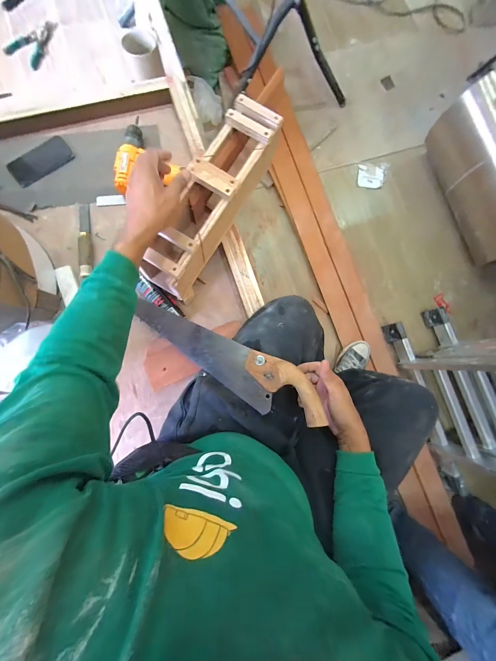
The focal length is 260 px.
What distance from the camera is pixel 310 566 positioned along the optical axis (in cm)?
25.2

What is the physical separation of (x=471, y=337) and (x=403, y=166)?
776mm

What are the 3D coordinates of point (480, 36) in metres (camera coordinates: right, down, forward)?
(1.004, -1.272, 1.105)

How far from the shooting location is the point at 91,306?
358 mm

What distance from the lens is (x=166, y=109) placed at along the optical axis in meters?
0.699

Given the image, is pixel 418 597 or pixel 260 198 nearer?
pixel 418 597

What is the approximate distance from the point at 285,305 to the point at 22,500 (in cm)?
46.8

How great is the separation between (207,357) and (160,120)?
663 millimetres

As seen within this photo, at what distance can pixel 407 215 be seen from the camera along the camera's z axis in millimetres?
1065

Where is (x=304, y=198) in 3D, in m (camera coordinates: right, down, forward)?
(0.223, -0.520, 1.005)

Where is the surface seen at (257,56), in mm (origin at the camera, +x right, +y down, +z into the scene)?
(31, -864, 806)

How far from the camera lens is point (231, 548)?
0.691 feet

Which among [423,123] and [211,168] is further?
[423,123]

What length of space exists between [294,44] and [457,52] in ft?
2.505

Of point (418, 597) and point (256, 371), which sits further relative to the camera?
point (418, 597)

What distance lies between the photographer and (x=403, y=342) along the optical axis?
0.962 metres

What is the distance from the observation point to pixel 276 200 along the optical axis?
107.4 centimetres

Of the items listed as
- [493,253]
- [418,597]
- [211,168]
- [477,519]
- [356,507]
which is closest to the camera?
[356,507]

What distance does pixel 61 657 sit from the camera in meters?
0.117

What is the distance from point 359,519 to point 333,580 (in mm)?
184

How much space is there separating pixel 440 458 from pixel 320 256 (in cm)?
87.2

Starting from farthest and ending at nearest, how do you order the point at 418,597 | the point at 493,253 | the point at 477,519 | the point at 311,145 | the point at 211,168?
1. the point at 311,145
2. the point at 493,253
3. the point at 477,519
4. the point at 418,597
5. the point at 211,168

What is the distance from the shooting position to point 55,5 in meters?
1.016
